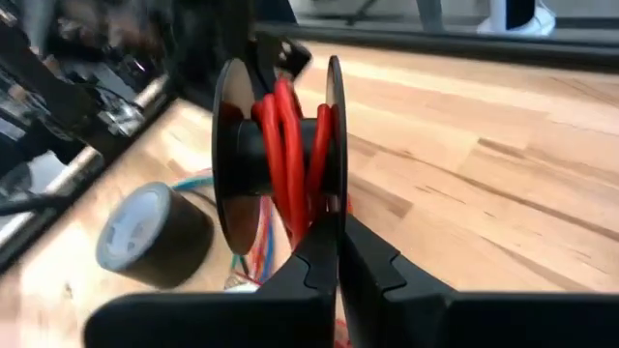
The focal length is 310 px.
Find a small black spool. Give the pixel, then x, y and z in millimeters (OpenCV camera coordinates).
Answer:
[280, 135], at (-9, -12, 109)

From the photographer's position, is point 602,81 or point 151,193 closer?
point 602,81

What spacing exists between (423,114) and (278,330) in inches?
13.25

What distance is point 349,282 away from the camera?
8.1 cm

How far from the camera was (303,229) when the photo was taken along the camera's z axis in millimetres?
104

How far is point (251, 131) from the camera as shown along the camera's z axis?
11.7 cm

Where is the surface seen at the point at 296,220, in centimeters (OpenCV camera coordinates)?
(-0.4, 1.7, 10.4)

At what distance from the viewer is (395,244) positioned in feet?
0.880

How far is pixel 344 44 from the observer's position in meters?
0.485

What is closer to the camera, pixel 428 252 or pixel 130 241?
pixel 428 252

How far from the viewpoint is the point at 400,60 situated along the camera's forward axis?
0.403 m

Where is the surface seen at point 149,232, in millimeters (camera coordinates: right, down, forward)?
(-161, 63, 315)

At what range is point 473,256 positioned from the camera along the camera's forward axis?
23.4cm

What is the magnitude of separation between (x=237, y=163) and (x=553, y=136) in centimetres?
27.2

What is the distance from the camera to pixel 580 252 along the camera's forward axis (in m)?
0.206

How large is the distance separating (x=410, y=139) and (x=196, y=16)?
233mm

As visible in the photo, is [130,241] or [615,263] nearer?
[615,263]

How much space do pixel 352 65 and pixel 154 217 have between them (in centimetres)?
32.5
